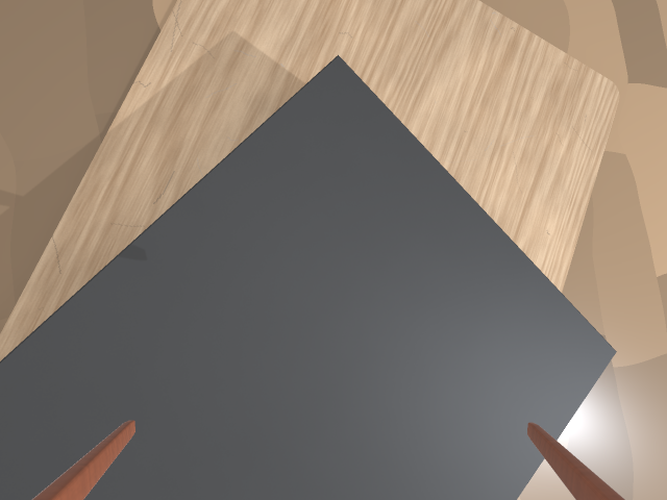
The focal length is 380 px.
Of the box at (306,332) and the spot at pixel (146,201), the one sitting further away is the spot at pixel (146,201).
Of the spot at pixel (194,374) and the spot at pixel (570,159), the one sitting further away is the spot at pixel (570,159).
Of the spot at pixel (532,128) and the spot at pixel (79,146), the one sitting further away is the spot at pixel (532,128).
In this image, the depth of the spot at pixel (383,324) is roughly 182 millimeters.
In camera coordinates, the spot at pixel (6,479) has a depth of 144 millimeters.
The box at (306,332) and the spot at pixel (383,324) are 37 millimeters apart.
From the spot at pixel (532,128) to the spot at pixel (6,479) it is 331 millimeters.
